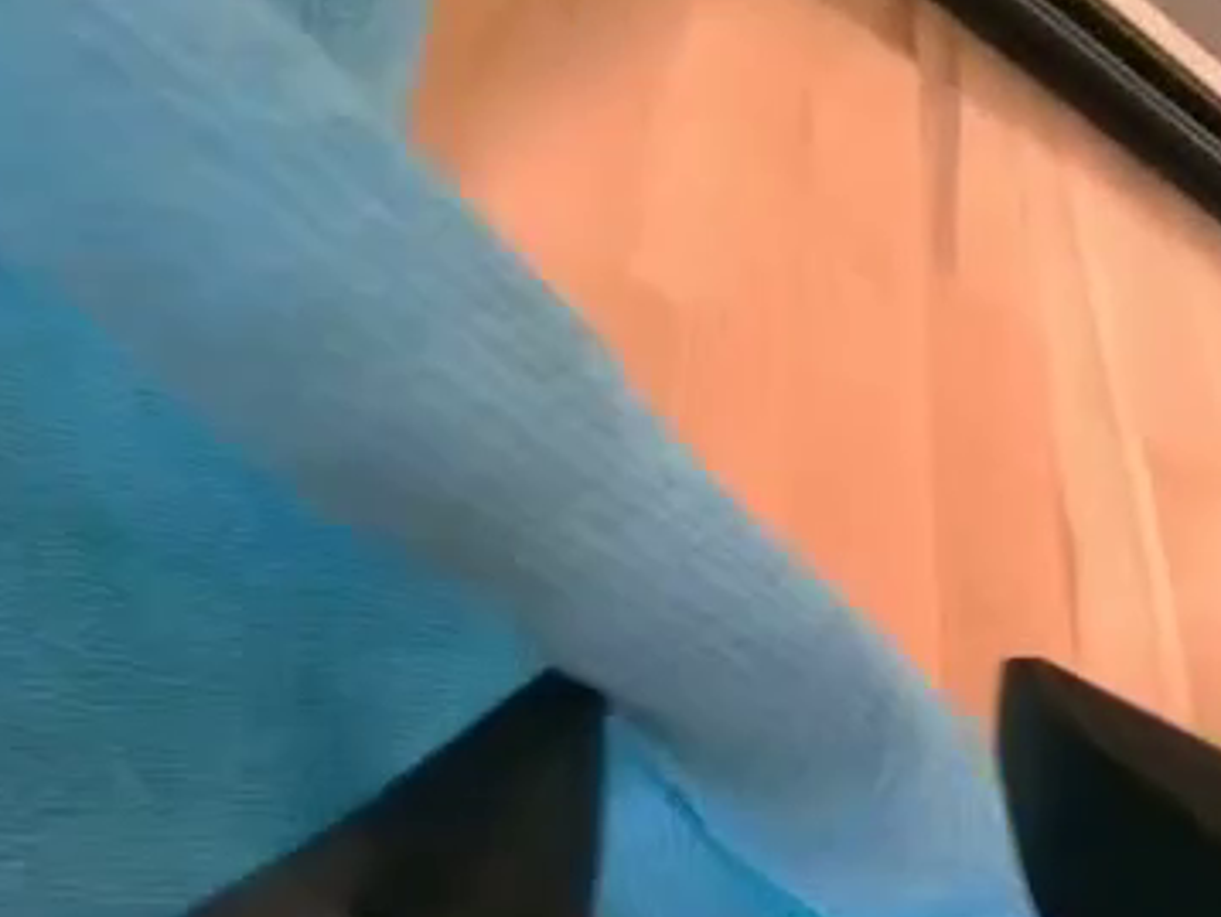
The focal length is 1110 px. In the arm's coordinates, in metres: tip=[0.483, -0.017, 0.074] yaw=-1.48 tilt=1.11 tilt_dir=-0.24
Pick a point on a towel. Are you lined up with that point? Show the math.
Towel: pixel (714, 710)
Going straight down, the gripper lands at: (793, 727)
Gap right in the image ≈ -0.011 m
Gap up in the image ≈ -0.002 m
Image right, in the arm's axes = (cos(yaw), sin(yaw)) = (cos(-1.48), sin(-1.48)) = (0.091, -0.996)
Image up, in the arm's axes = (-sin(yaw), cos(yaw)) = (0.996, 0.091)
Move = gap right · image right + gap up · image up = -0.011 · (0.091, -0.996) + (-0.002) · (0.996, 0.091) = (-0.003, 0.011) m
New position = tip + move = (0.483, -0.017) + (-0.003, 0.011) = (0.480, -0.006) m
Distance to move = √((-0.003)² + 0.011²) = 0.011 m
Lined up (within 0.02 m)? 0.011 < 0.02, so yes
